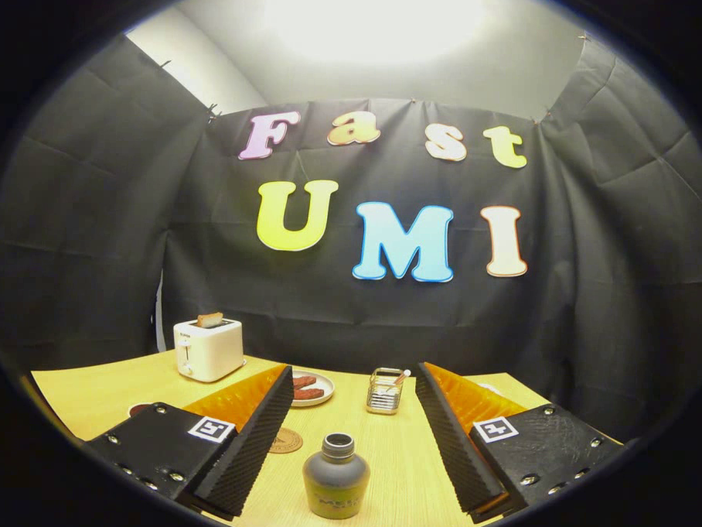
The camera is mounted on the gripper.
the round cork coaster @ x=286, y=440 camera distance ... 33.1 centimeters
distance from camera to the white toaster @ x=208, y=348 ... 51.8 centimeters
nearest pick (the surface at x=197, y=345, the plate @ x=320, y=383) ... the surface at x=197, y=345
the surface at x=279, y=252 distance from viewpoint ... 91.5 centimeters
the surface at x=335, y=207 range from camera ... 91.1 centimeters
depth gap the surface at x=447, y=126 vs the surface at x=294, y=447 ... 60.1 centimeters
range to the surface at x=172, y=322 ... 96.7 centimeters
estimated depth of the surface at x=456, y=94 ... 177.6 centimeters
